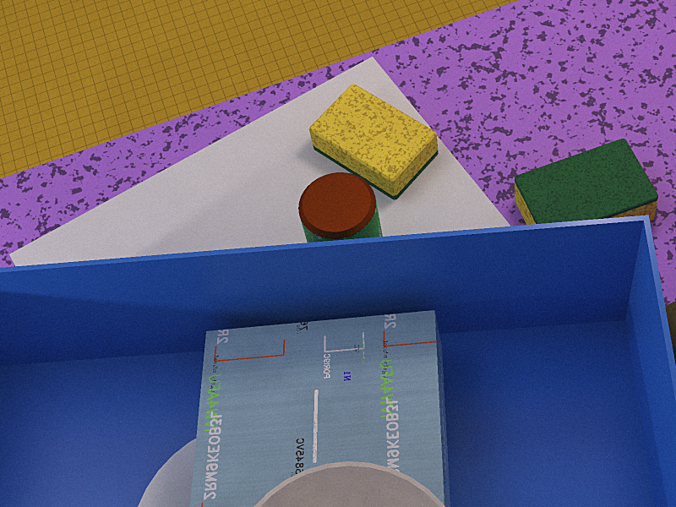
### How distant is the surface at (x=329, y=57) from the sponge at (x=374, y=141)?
I get 985 millimetres.

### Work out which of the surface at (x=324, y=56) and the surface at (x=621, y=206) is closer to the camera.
The surface at (x=621, y=206), I think.

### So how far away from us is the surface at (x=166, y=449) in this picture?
Looks like 1021 millimetres.

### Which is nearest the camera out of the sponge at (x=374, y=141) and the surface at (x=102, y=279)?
Looks like the surface at (x=102, y=279).

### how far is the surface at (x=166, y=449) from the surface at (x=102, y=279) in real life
Approximately 172 millimetres.

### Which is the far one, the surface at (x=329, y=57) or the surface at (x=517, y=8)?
I'd go with the surface at (x=329, y=57).

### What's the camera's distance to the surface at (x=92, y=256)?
1135 millimetres.

